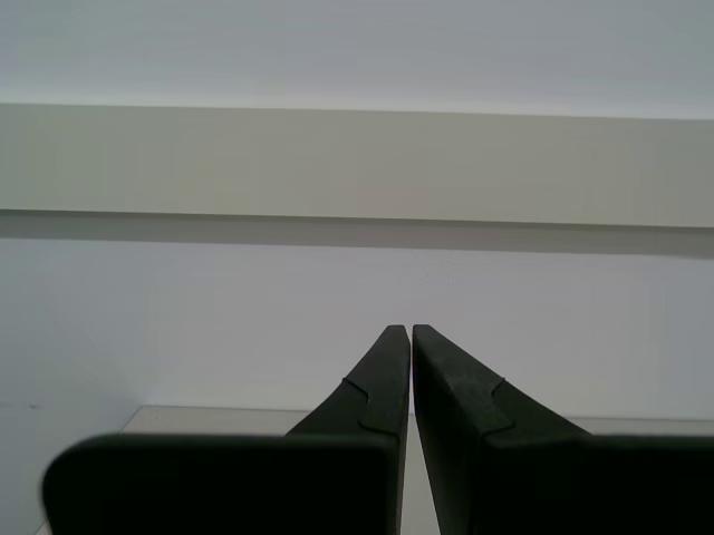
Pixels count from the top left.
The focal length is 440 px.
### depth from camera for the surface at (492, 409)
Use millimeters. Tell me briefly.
The depth at the surface at (492, 409) is 64 millimeters.

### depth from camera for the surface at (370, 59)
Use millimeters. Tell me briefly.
The depth at the surface at (370, 59) is 508 millimeters.

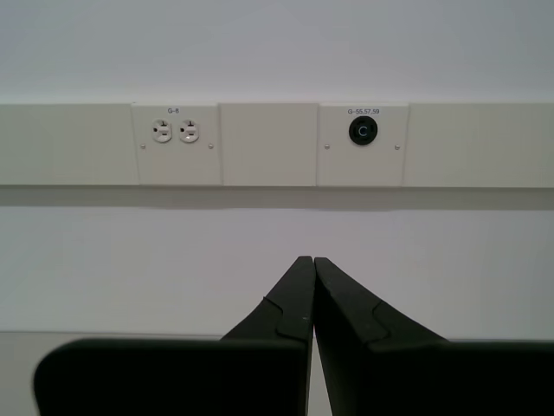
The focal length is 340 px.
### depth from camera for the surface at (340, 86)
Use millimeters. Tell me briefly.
The depth at the surface at (340, 86) is 524 millimeters.

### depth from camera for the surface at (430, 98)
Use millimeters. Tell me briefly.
The depth at the surface at (430, 98) is 526 millimeters.

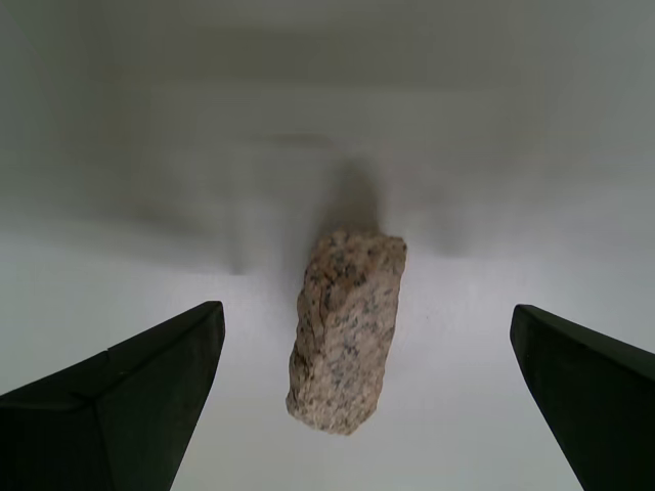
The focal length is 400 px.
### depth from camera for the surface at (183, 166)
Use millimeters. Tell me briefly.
The depth at the surface at (183, 166) is 111 millimeters.

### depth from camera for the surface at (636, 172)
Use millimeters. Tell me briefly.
The depth at the surface at (636, 172) is 126 millimeters.

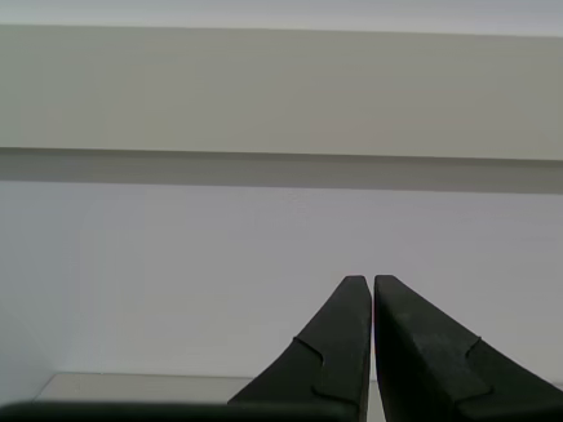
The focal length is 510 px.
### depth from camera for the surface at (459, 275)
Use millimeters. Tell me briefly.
The depth at the surface at (459, 275) is 612 millimeters.

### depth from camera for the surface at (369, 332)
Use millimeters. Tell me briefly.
The depth at the surface at (369, 332) is 78 millimeters.

